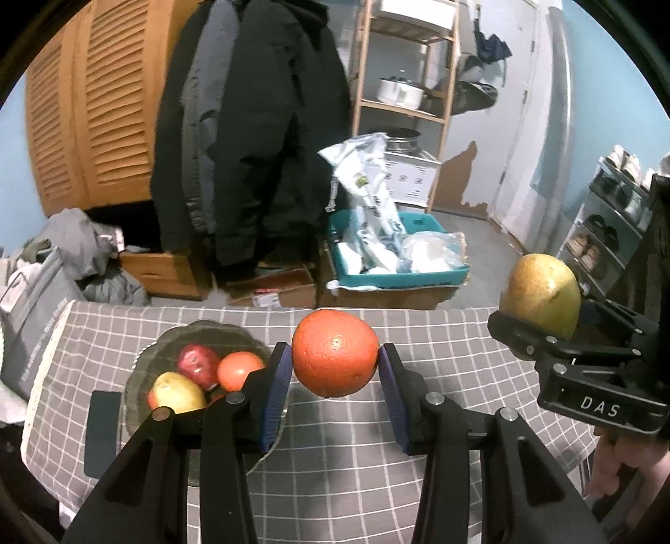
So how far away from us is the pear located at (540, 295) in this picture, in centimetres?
11.3cm.
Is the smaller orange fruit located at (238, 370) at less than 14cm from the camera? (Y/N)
N.
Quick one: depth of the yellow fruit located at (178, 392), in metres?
0.237m.
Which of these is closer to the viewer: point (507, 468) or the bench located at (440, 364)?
Point (507, 468).
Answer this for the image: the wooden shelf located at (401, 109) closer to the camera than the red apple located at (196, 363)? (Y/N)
N.
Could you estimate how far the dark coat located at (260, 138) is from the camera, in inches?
17.6in.
